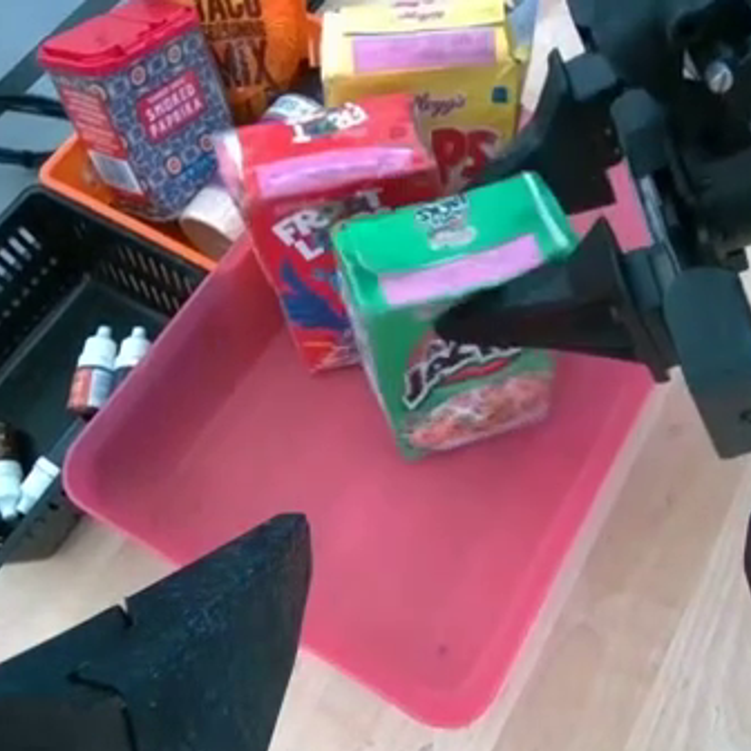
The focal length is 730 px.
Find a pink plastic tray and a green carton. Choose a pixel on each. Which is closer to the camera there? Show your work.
Pink plastic tray: at (233, 439), depth ~ 34.7 cm
Green carton: at (428, 253), depth ~ 24.4 cm
Comparison: 24.4 < 34.7
Closer: green carton
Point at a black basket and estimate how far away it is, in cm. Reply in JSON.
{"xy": [59, 276], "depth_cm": 36.6}
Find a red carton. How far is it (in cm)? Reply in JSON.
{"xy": [331, 166], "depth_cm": 25.0}
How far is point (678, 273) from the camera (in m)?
0.197
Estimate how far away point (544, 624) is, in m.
0.316
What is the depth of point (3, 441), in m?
0.329
